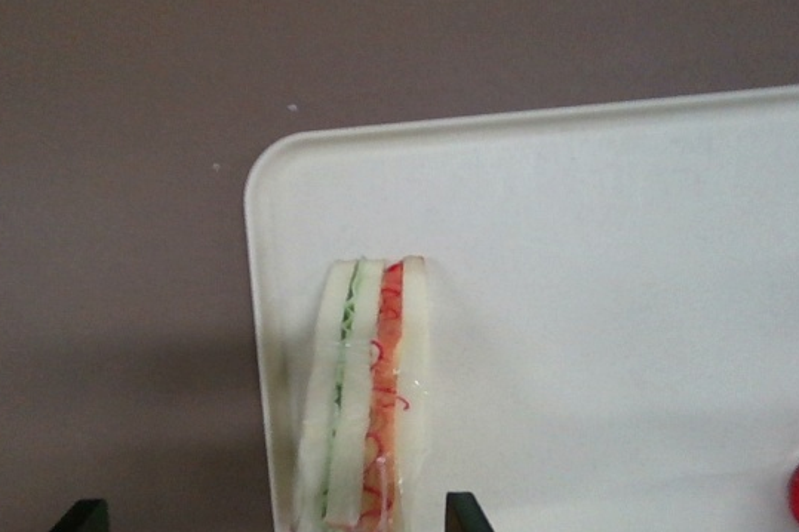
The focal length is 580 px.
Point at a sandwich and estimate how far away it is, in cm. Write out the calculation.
Position in the image: (363, 414)
Edges: (303, 413), (426, 428)
Size in the image = √((426 − 303)² + (428 − 413)²) = 124 px
Actual size ≈ 5.2 cm
Distance from the camera = focal length × actual size / size in the image = 580 × 5.2 / 124 = 24.3 cm
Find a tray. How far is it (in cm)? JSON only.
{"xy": [595, 267], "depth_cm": 29.1}
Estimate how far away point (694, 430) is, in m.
0.29
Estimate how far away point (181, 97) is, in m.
0.30
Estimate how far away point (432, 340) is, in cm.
29.9
